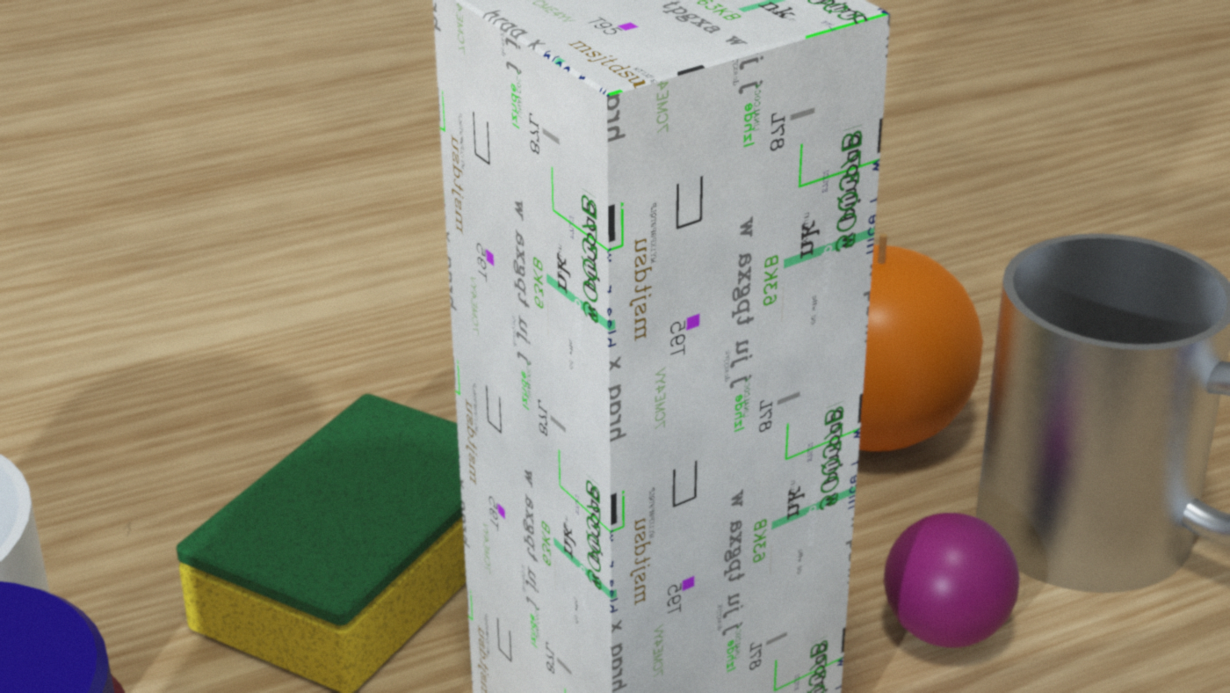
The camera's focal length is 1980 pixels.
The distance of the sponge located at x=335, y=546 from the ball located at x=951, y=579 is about 18.0 centimetres.
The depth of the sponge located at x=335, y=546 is 58.3 centimetres.
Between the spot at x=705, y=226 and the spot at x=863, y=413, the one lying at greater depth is the spot at x=863, y=413.
